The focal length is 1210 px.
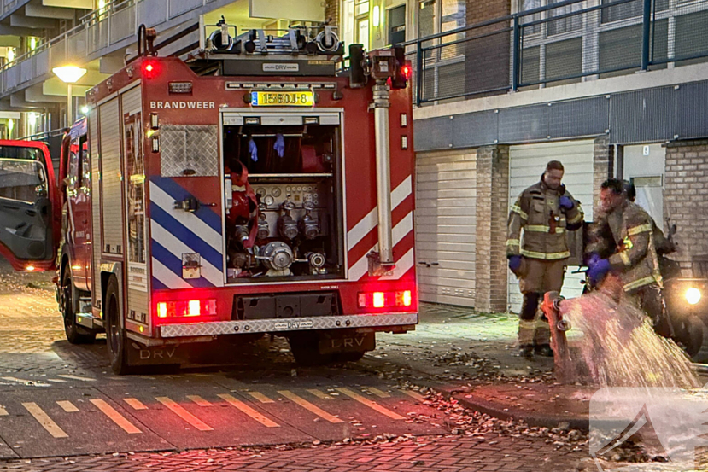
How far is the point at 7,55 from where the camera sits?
176 feet

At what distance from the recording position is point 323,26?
37.1 ft

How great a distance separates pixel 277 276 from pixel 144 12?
2017 centimetres

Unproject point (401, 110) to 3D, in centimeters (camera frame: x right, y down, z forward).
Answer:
(43, -114, 1100)

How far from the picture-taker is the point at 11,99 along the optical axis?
44.7m

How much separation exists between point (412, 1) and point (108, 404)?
13.1 meters

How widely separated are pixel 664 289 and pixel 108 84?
223 inches

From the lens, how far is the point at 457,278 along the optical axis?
59.9 ft

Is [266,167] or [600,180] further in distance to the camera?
[600,180]

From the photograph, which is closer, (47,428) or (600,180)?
(47,428)

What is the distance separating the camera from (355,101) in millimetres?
10898

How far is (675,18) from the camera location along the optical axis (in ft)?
44.7

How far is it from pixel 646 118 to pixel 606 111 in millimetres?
870

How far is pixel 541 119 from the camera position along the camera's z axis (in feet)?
52.0

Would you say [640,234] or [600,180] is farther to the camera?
[600,180]

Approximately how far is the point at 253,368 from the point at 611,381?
355 cm

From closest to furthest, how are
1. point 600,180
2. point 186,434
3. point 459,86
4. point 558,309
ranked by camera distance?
point 186,434 → point 558,309 → point 600,180 → point 459,86

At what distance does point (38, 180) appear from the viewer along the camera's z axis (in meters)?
15.3

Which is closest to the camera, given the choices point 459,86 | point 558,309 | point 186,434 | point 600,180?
point 186,434

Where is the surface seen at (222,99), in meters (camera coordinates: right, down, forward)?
(-1.14, -1.19, 10.53)

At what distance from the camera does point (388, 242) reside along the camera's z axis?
10.8 metres

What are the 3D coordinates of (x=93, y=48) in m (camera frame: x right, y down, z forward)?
(-7.23, -5.21, 33.65)

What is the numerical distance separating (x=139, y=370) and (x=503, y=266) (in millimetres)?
7241
